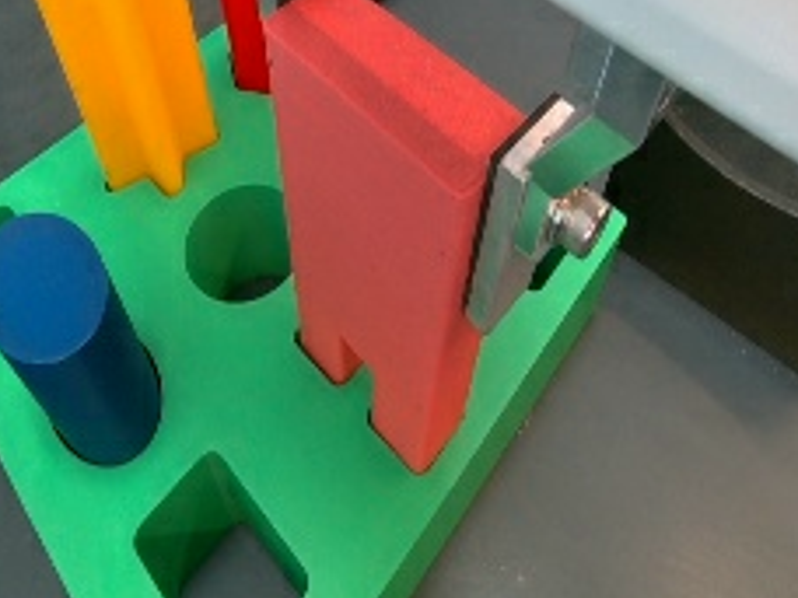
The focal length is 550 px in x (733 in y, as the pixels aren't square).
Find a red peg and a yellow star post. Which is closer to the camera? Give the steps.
Red peg: at (243, 1), depth ≈ 25.7 cm
Yellow star post: at (117, 12), depth ≈ 20.1 cm
Comparison: 20.1 < 25.7
Closer: yellow star post
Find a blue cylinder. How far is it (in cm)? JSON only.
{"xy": [61, 326], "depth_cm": 15.7}
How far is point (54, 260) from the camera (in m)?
0.169
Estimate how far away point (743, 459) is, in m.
0.236
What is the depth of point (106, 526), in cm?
18.1
